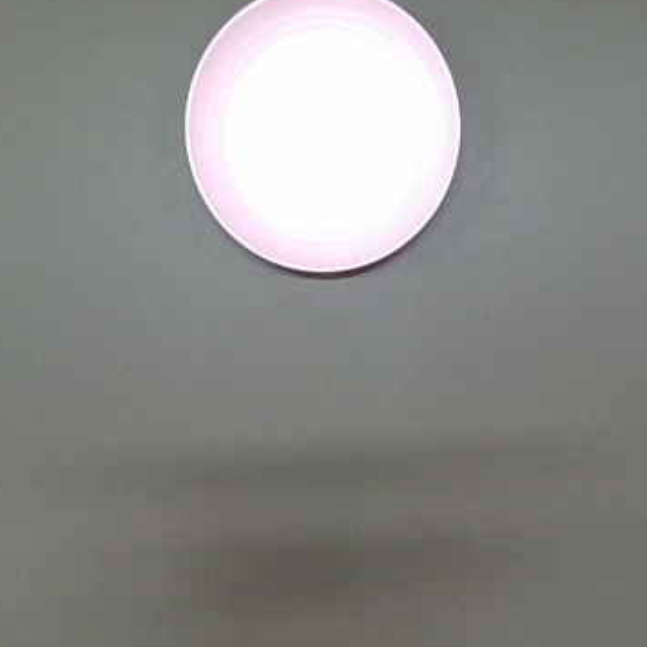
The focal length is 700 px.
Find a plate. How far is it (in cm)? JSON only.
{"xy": [321, 104], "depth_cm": 51.4}
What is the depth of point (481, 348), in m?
0.549
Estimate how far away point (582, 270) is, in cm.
53.8
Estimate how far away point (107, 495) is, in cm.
57.1
